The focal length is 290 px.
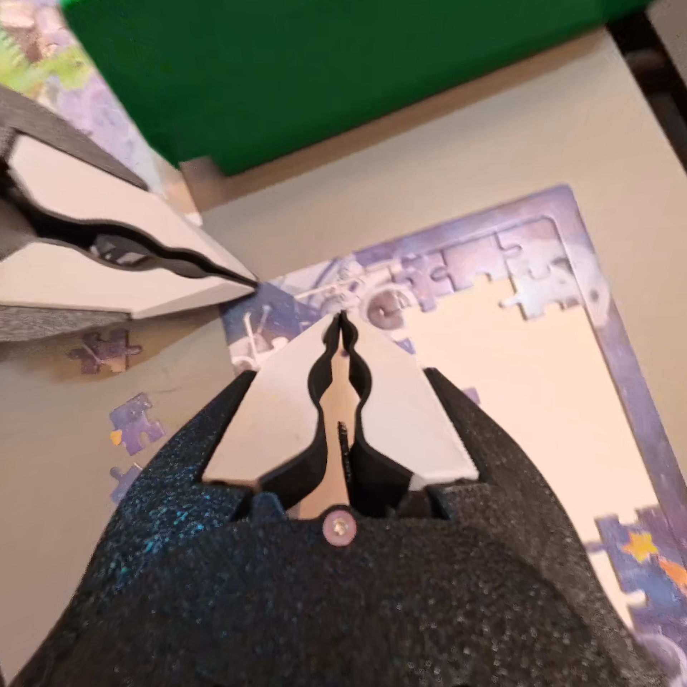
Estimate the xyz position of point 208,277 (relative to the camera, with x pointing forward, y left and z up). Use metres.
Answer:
(0.153, 0.072, 0.035)

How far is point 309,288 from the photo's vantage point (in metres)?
0.178

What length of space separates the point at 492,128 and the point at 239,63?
0.464 feet

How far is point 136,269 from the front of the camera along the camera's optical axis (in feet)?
0.424

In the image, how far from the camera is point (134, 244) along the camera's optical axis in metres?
0.156

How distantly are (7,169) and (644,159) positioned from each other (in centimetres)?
29.7

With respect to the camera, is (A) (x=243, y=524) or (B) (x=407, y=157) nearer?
(A) (x=243, y=524)

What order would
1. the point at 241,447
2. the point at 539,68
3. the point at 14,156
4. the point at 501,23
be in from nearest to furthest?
the point at 241,447 < the point at 14,156 < the point at 501,23 < the point at 539,68

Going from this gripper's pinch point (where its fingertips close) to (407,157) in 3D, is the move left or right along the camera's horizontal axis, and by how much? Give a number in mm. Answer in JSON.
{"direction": "right", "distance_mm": 40}

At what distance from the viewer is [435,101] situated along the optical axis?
0.577 feet

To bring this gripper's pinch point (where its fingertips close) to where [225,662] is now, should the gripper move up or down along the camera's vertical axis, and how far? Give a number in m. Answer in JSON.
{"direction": "down", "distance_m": 0.057}

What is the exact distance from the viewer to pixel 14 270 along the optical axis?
105 mm

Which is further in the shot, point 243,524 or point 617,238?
point 617,238

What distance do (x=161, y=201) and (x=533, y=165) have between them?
0.201 m

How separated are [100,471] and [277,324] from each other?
0.150 m

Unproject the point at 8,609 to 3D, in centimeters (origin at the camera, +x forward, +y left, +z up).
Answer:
(18.8, 21.9, -17.3)

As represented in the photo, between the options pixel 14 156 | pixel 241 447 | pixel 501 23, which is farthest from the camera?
pixel 501 23

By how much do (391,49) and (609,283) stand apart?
0.538ft

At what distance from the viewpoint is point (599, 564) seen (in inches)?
5.86

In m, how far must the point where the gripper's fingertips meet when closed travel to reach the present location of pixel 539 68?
0.188

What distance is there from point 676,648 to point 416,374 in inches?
8.06

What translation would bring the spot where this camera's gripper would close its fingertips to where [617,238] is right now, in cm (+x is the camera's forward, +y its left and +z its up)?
(0.6, -15.1, 4.2)

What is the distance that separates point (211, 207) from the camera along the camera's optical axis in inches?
7.44

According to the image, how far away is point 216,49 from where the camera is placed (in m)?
0.112

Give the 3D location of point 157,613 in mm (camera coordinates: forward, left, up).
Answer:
(42, 27, -39)

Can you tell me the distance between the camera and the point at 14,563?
0.189 m

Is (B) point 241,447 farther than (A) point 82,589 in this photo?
Yes
